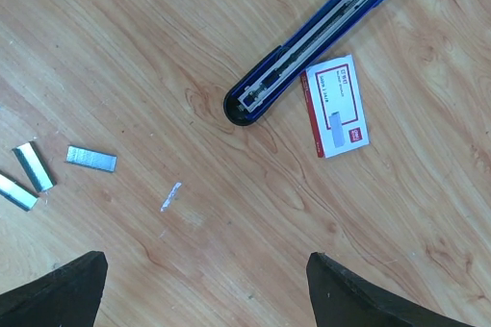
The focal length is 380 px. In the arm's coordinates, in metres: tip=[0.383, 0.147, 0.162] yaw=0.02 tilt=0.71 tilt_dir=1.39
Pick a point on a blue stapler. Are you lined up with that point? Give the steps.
Blue stapler: at (259, 88)
Going straight down, the gripper lands at: (181, 204)
Error right in the picture ≈ 0.052 m
Error up in the picture ≈ 0.083 m
Picture right, in the arm's axes = (cos(yaw), sin(yaw)) = (cos(0.02), sin(0.02)) = (1.000, 0.020)
Picture up, in the arm's axes = (-sin(yaw), cos(yaw)) = (-0.020, 1.000)
Move = error right × picture right + error up × picture up = 0.052 × (1.000, 0.020) + 0.083 × (-0.020, 1.000) = (0.050, 0.084) m
New position = tip + move = (0.383, 0.147) + (0.050, 0.084) = (0.433, 0.231) m
Length of the move = √(0.050² + 0.084²) = 0.098 m
Lined up (within 0.02 m)? 0.098 ≥ 0.02, so no
